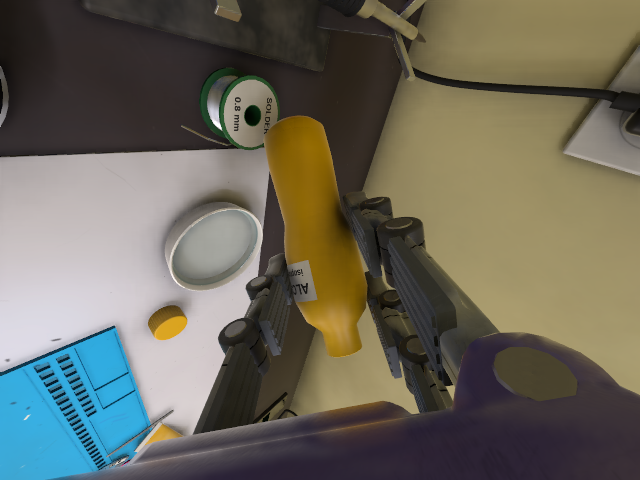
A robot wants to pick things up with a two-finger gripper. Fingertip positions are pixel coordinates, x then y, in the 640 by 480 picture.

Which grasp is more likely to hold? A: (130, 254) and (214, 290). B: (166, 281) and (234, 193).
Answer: B

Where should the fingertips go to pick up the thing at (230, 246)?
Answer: [[170, 280], [246, 201]]

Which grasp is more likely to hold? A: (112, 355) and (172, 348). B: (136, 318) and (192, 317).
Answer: B

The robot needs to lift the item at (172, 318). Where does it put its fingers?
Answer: [[135, 337], [193, 303]]

